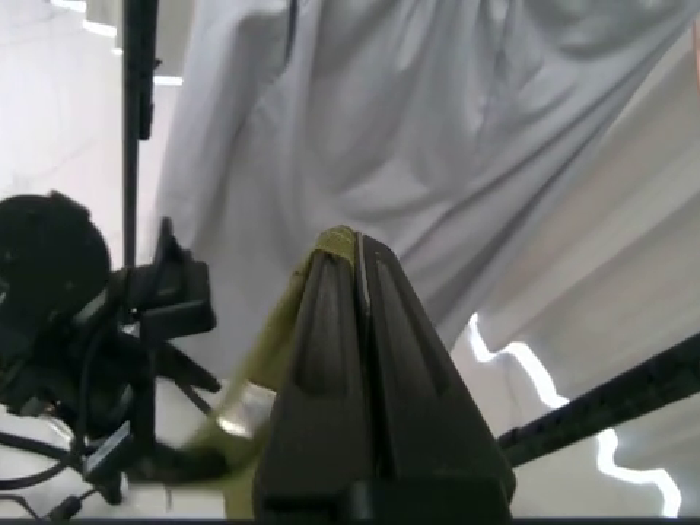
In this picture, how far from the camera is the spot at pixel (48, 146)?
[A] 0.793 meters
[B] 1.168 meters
[B]
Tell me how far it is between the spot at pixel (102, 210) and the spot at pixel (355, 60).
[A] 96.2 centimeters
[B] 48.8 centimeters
[A]
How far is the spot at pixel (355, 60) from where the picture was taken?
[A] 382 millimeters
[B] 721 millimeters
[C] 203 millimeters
[A]
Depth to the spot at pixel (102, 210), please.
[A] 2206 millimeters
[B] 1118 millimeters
[B]
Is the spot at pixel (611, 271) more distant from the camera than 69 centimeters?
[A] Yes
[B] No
[A]
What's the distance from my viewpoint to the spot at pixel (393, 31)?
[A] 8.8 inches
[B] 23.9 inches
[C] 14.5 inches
[C]
